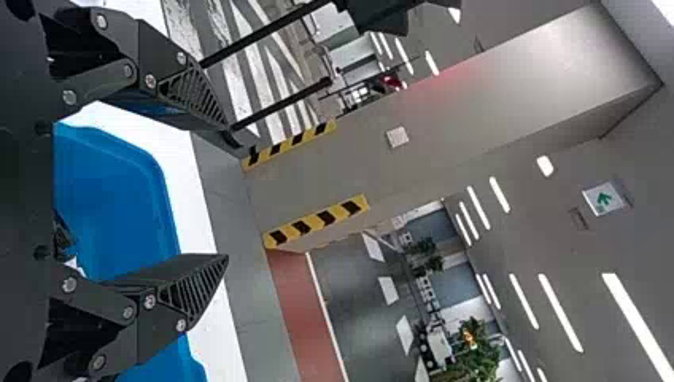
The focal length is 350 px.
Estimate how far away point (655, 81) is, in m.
2.030
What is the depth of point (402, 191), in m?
2.337
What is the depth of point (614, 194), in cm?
277.9
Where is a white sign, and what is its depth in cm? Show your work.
Position in the image: (604, 198)
Endpoints: (588, 204), (619, 192)
Size in the image = √((619 - 588)² + (204 - 192)²) = 33 px
Real size ≈ 25.6 cm
Distance from the camera = focal length × real size / size in the image = 350 × 25.6 / 33 = 271.5 cm
